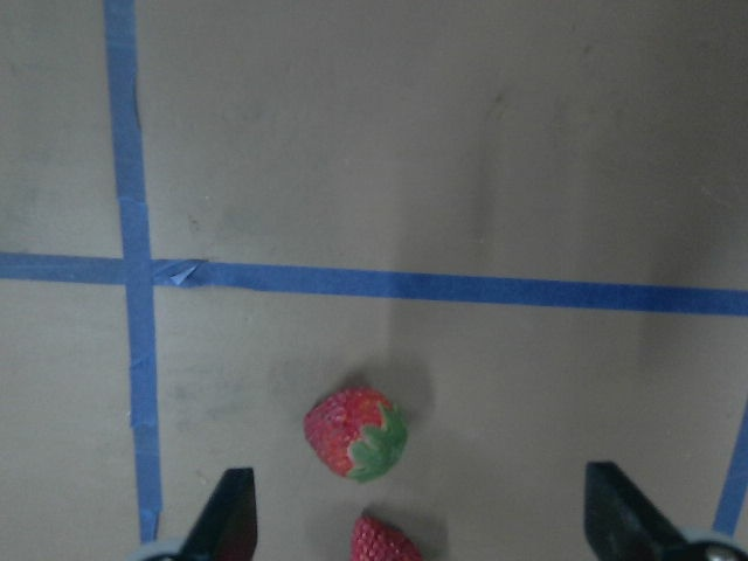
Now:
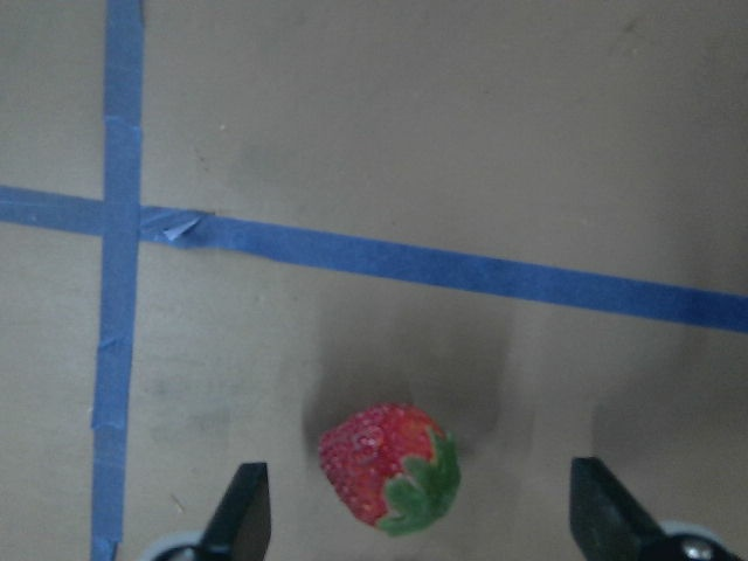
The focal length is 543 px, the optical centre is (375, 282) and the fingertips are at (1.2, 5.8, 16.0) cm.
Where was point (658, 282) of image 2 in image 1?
[540, 278]
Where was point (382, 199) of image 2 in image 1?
[331, 238]
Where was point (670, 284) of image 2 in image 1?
[549, 279]
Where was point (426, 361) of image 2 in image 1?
[377, 353]
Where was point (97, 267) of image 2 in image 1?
[123, 307]
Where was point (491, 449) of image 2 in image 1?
[432, 412]
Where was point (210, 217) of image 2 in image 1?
[205, 263]
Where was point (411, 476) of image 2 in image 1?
[367, 439]
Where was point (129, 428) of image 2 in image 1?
[159, 424]
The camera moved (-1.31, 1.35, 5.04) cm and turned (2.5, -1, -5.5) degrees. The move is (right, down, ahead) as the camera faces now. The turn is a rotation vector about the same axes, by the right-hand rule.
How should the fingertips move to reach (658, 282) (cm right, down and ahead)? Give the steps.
Same point in image 1: (540, 278)
Lens distortion: small
Corrected for the turn = (540, 278) rotated by (-2.5, 1, 5.5) degrees = (549, 318)
Disparity in x = 549 - 658 = -109 px
Pixels from centre = 549 - 375 = 174 px
Depth = (focal length * move right - pixels from centre * move ahead) / disparity = (543 * (-1.31) - 174 * 5.04) / (-109) = (-711.33 - 876.96) / (-109) = -1588.29 / (-109) = 14.6 cm
Right of the camera = (x - centre x) * depth / focal length = (658 - 375) * 14.6 / 543 = 7.6 cm
Down from the camera = (y - centre y) * depth / focal length = (282 - 282) * 14.6 / 543 = 0.0 cm
From the fingertips = (right, down, depth) - fingertips = (7.6, 0.0, 14.6) - (1.2, 5.8, 16.0) = (6.4, -5.8, -1.4) cm
Between the fingers? no
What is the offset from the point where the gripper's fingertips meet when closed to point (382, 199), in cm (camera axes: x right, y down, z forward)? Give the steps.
Same point in image 1: (331, 238)
Lens distortion: small
Corrected for the turn = (331, 238) rotated by (-2.5, 1, 5.5) degrees = (344, 258)
Disparity in y = 258 - 199 = 59 px
Pixels from centre = 258 - 282 = -24 px
Depth = (focal length * move down - pixels from centre * move ahead) / disparity = (543 * 1.35 - (-24) * 5.04) / 59 = (733.05 - (-120.96)) / 59 = 854.01 / 59 = 14.5 cm
Right of the camera = (x - centre x) * depth / focal length = (382 - 375) * 14.5 / 543 = 0.2 cm
Down from the camera = (y - centre y) * depth / focal length = (199 - 282) * 14.5 / 543 = -2.2 cm
From the fingertips = (right, down, depth) - fingertips = (0.2, -2.2, 14.5) - (1.2, 5.8, 16.0) = (-1.0, -8.0, -1.5) cm
Between the fingers? no
